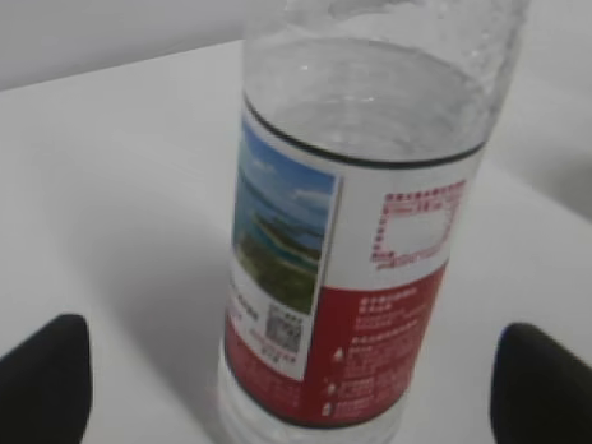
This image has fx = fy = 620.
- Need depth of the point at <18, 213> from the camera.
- 11.5 in
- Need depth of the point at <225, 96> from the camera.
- 16.6 in
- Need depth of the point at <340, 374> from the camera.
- 7.9 in
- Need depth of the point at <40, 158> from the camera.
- 12.9 in
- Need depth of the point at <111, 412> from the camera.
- 9.0 in
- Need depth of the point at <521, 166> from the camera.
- 16.7 in
